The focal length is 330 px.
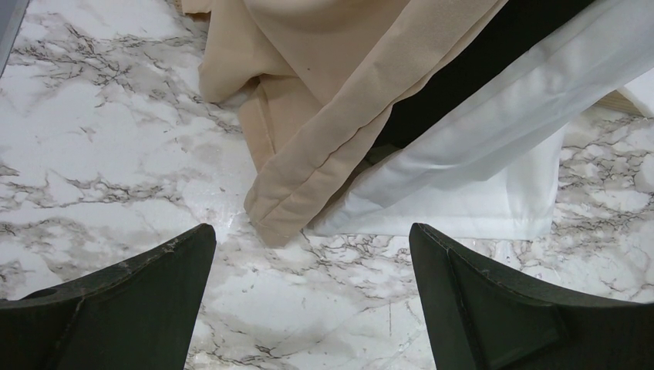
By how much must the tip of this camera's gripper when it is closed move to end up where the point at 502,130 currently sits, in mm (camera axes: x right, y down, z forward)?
(88, -46, 7)

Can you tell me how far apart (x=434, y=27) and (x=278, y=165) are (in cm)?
12.6

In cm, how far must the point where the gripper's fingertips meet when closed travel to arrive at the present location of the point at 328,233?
16.1

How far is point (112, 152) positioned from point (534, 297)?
351 mm

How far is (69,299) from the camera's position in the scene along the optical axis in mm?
67

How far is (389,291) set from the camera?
0.320m

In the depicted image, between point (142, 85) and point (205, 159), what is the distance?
3.89 inches

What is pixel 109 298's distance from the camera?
0.248 ft

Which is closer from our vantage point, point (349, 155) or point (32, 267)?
point (349, 155)

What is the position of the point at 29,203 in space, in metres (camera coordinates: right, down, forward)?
(-0.266, 0.013, 0.292)

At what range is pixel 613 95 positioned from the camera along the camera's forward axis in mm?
374

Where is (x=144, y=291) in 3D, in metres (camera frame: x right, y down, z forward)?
(-0.051, 0.028, 0.090)

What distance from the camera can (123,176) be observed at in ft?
1.010

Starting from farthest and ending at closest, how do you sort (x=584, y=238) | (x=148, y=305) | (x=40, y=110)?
(x=584, y=238) → (x=40, y=110) → (x=148, y=305)

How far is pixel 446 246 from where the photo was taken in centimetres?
11.1

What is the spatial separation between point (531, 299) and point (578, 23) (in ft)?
0.381

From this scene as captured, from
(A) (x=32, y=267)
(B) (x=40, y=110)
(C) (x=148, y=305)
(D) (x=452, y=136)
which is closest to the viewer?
(C) (x=148, y=305)

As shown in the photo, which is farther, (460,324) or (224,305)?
(224,305)

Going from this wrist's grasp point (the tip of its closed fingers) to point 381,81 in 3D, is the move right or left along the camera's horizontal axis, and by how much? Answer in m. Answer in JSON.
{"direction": "right", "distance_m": 0.028}

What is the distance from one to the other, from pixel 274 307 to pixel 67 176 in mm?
224

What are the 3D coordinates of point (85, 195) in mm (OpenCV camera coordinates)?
(-222, 6, 300)

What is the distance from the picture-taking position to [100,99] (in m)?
0.319

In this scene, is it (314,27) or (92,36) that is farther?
(92,36)

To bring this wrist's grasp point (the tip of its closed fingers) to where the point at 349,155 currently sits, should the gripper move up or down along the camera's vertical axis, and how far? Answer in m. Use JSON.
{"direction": "up", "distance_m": 0.038}

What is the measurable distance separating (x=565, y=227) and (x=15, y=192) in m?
0.541

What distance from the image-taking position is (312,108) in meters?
0.326

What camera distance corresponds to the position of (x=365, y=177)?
238mm
